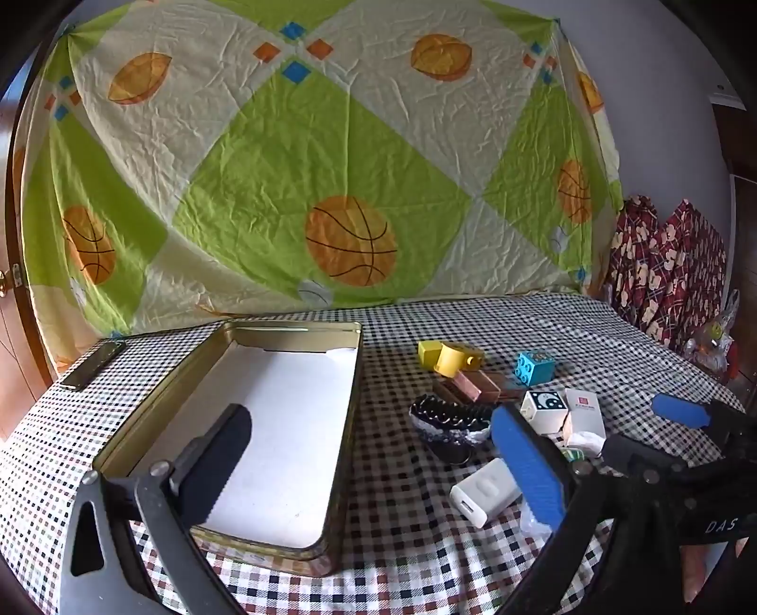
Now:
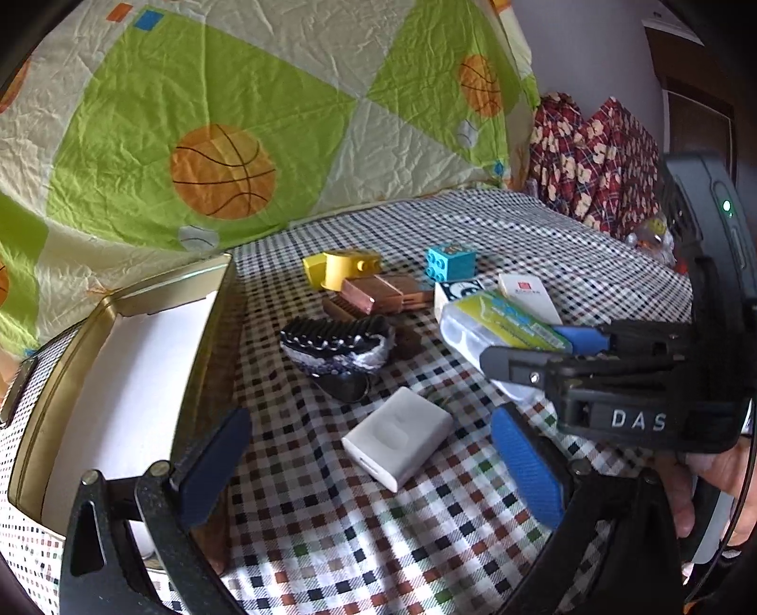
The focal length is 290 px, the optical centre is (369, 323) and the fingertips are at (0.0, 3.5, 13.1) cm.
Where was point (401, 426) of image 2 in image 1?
[494, 483]
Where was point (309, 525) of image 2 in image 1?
[411, 545]
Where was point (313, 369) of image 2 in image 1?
[430, 435]
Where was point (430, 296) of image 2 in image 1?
[518, 395]
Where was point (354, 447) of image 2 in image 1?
[461, 493]
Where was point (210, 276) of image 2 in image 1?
[337, 337]
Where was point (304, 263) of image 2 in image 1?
[419, 345]
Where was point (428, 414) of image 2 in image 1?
[510, 479]
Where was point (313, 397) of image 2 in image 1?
[425, 456]
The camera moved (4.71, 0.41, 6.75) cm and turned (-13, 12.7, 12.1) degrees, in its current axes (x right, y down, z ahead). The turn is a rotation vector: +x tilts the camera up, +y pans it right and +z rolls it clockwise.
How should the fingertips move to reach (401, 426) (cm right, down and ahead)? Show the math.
Match in image 1: (494, 483)
Lens distortion: too large to triangulate
Estimated depth ≈ 13.8 cm
Right of the camera ≈ 1.6 cm
Down from the camera ≈ 5.2 cm
From the fingertips = (right, down, depth) - fingertips = (1.6, 5.2, 13.8) - (0.0, 3.5, 13.1) = (1.6, 1.7, 0.7) cm
Between the fingers? no
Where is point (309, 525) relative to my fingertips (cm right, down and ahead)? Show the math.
Match in image 1: (411, 545)
Lens distortion: too large to triangulate
Estimated depth ≈ 11.5 cm
Right of the camera ≈ -3.0 cm
Down from the camera ≈ 10.0 cm
From the fingertips = (right, down, depth) - fingertips = (-3.0, 10.0, 11.5) - (0.0, 3.5, 13.1) = (-3.0, 6.5, -1.6) cm
Between the fingers? no
